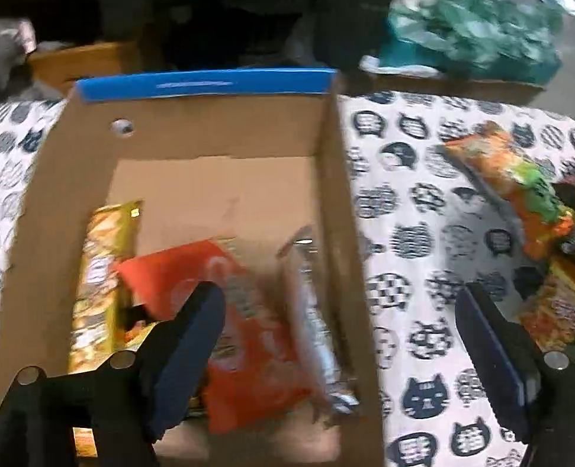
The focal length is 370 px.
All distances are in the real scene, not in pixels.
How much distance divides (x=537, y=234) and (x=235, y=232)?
28.1 centimetres

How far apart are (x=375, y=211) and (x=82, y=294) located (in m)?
0.262

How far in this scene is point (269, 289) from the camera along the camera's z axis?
0.302 m

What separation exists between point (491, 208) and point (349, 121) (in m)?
0.176

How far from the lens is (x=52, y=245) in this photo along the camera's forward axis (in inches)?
9.49

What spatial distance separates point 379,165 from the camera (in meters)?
0.340

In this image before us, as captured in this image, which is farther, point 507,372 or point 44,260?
point 44,260

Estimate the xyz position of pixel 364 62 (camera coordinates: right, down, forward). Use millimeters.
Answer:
(111, -254, 488)

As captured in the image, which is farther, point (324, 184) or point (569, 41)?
point (569, 41)

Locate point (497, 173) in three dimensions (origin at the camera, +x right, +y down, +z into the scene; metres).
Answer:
(0.197, -0.053, 0.298)

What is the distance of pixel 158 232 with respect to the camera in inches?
12.71

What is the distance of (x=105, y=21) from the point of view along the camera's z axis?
48.4cm

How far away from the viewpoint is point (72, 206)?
0.271 meters

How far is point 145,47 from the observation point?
67.6 centimetres

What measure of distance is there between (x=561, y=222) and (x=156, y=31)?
0.826 meters

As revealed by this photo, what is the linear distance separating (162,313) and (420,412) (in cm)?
20.5

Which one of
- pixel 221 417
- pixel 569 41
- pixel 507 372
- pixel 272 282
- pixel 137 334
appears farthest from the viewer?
pixel 569 41

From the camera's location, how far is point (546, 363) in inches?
2.58

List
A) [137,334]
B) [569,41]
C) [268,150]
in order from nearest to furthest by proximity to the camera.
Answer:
[137,334] → [268,150] → [569,41]

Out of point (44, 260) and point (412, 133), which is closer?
point (44, 260)

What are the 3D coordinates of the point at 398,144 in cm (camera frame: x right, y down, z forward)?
(11.1, -8.9, 34.4)

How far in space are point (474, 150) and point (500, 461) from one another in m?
0.292

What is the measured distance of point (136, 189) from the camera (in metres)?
0.342
